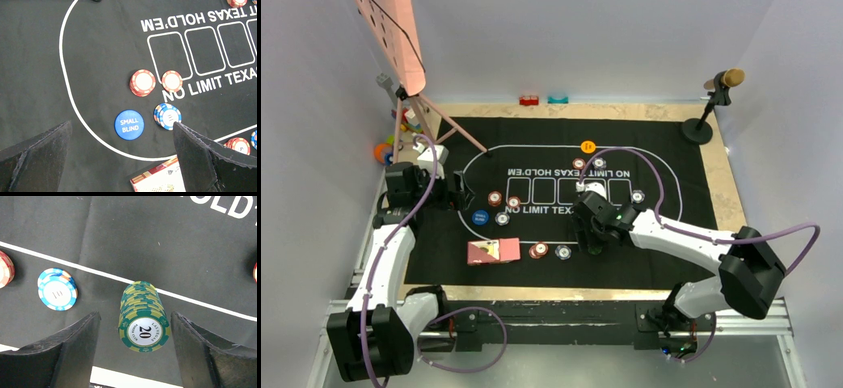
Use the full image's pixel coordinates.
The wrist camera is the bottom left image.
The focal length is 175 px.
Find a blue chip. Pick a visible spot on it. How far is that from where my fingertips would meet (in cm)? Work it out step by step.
Where the fingertips would meet: pixel (134, 325), depth ≈ 14.8 cm
Blue chip: pixel (57, 294), depth ≈ 18.5 cm
Forward = object depth − fingertip depth = 18.5 − 14.8 = 3.7 cm
Right of the fingertips ≈ -8.2 cm
Down from the fingertips ≈ -2.5 cm
Straight-line distance = √(forward² + right² + down²) = √(3.7² + (-8.2)² + (-2.5)²) = 9.3 cm
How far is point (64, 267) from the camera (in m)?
0.183
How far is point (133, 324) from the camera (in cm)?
13.0
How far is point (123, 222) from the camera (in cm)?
16.7
